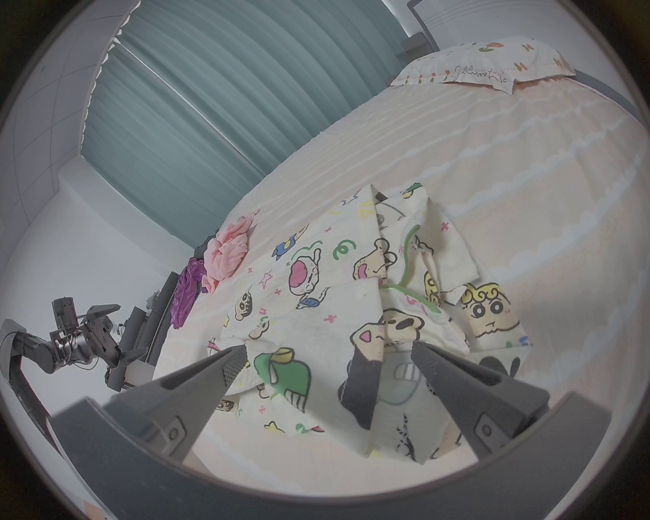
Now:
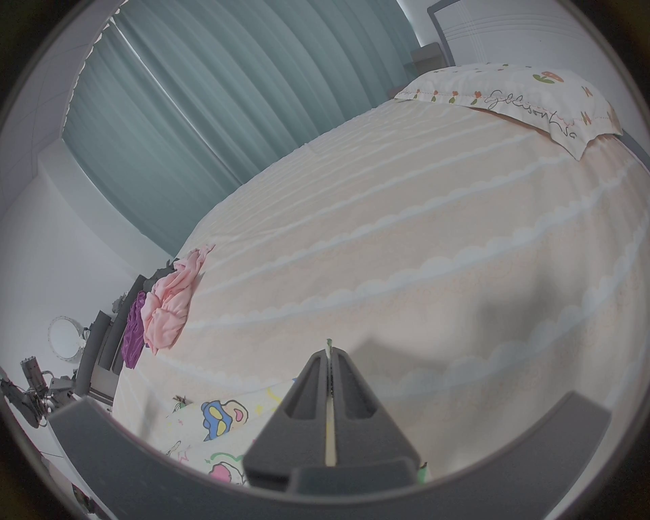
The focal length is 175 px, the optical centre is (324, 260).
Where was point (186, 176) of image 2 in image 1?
[212, 175]
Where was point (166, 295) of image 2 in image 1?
[227, 238]
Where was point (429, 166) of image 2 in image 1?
[410, 121]
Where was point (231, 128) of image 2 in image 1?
[251, 128]
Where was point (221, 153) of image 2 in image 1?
[244, 151]
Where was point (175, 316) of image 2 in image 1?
[240, 246]
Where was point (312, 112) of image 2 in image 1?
[322, 106]
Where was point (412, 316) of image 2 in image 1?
[402, 167]
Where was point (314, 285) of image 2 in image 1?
[351, 180]
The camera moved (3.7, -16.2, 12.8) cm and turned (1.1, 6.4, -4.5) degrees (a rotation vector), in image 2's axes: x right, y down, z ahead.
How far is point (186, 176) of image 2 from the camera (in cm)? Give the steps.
In image 1: (212, 175)
Lens distortion: too large to triangulate
Depth: about 121.4 cm
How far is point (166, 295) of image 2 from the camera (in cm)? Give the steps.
In image 1: (227, 238)
Lens distortion: too large to triangulate
Depth: about 31.7 cm
